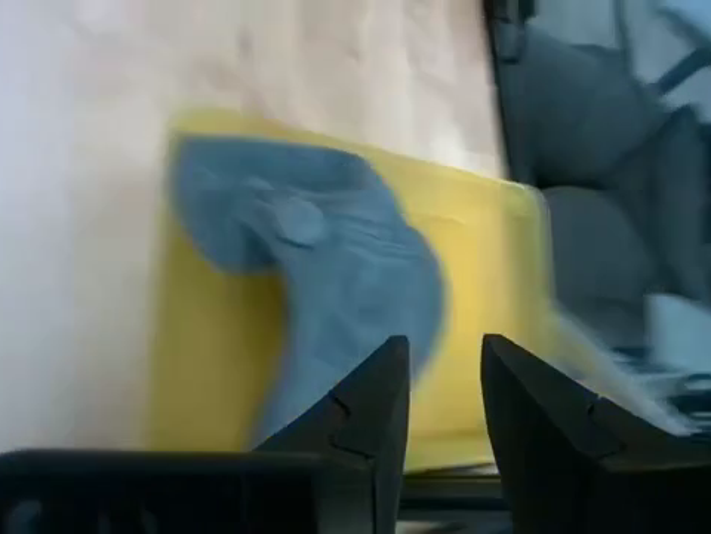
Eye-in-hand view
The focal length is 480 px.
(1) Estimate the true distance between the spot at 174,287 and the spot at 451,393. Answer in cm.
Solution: ~19.5 cm
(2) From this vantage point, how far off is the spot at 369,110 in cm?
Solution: ~36.9 cm
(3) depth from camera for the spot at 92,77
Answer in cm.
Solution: ~28.3 cm
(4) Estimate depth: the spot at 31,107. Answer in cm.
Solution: ~26.6 cm
